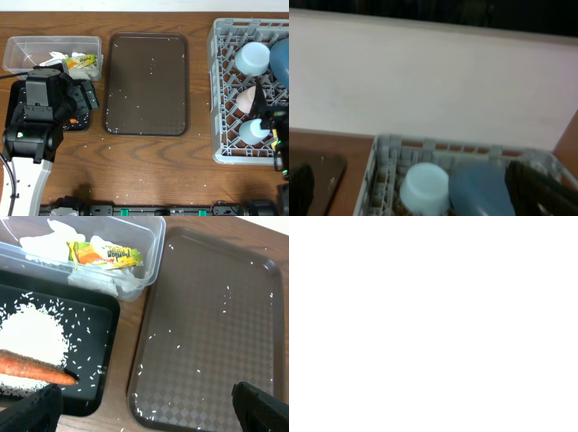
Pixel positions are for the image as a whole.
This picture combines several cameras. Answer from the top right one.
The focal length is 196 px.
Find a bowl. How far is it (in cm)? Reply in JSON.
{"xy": [424, 189], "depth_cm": 39.7}
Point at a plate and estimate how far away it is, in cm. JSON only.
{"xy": [479, 192], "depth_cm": 37.2}
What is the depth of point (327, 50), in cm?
54.4
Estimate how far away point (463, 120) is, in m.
0.64
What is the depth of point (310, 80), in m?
0.59
